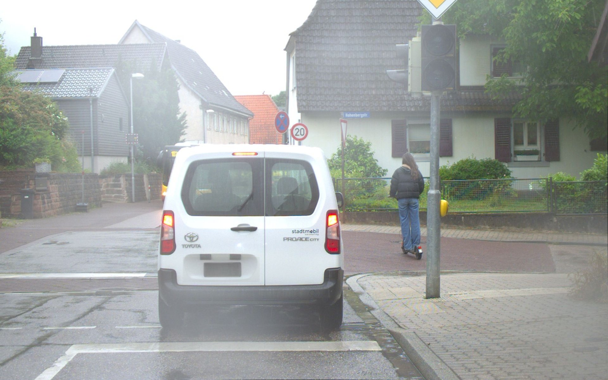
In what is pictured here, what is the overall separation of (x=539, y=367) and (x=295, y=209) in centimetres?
300

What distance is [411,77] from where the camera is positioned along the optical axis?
41.8 feet

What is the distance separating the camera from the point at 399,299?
1291 centimetres

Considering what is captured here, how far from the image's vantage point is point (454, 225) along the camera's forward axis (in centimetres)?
2652

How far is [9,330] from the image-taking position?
10547 millimetres

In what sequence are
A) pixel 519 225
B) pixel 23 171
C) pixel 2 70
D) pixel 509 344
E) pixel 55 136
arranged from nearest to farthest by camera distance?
pixel 509 344 < pixel 519 225 < pixel 23 171 < pixel 55 136 < pixel 2 70

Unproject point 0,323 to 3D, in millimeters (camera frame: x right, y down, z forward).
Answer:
(-3075, 1391, 11072)

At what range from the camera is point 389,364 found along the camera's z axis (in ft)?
28.3

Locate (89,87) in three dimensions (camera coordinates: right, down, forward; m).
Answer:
(-10.63, -4.90, 54.21)

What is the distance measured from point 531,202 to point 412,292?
19.6m

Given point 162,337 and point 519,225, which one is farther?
point 519,225

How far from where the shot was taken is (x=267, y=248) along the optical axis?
9.96 metres

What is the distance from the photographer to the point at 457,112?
36.2m

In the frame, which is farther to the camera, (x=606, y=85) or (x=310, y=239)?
(x=606, y=85)

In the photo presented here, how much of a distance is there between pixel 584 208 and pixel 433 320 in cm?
1584

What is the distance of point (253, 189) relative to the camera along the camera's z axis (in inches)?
395

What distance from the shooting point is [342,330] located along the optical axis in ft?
33.1

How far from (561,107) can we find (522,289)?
877 inches

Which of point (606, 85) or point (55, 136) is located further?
point (55, 136)

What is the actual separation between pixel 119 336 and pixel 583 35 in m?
22.3

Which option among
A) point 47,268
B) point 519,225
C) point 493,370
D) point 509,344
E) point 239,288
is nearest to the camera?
point 493,370

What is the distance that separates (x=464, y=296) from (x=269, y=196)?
3.84 metres

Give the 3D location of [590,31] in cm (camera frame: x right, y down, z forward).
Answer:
(835, -444, 3142)
